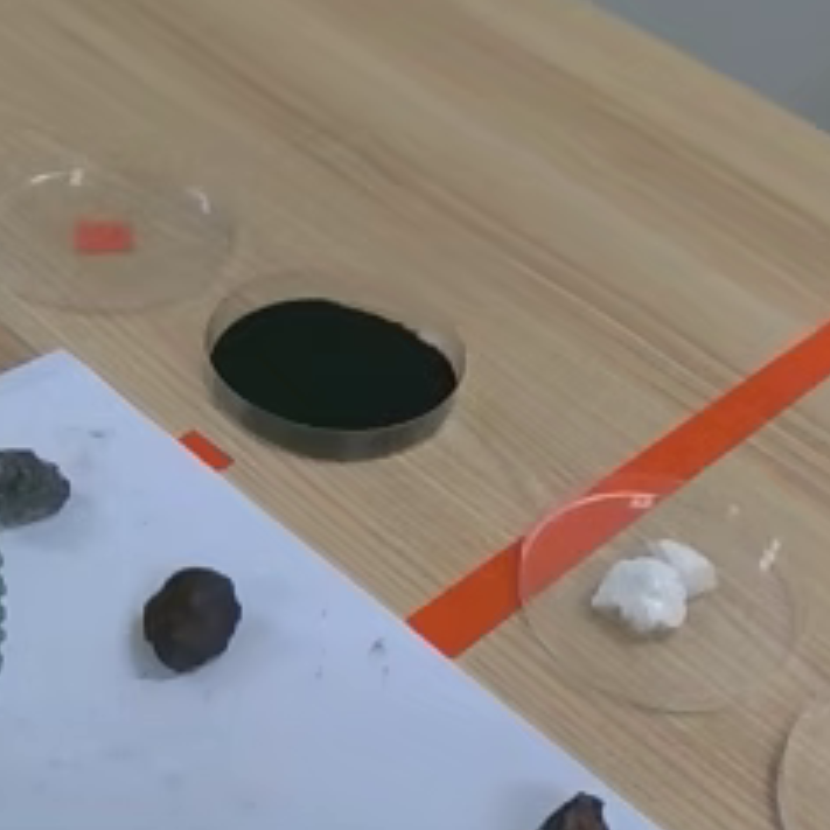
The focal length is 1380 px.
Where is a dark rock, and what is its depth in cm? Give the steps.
Position in the image: (190, 618)
Endpoints: (147, 639), (235, 595)
Size in the image = sqrt((235 - 147)^2 + (639 - 595)^2) = 98 px
Actual size ≈ 2.6 cm
Distance from the camera = focal length * actual size / size in the image = 1380 * 2.6 / 98 = 36.6 cm
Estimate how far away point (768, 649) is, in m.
0.437
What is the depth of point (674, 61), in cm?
71.1
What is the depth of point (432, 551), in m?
0.437
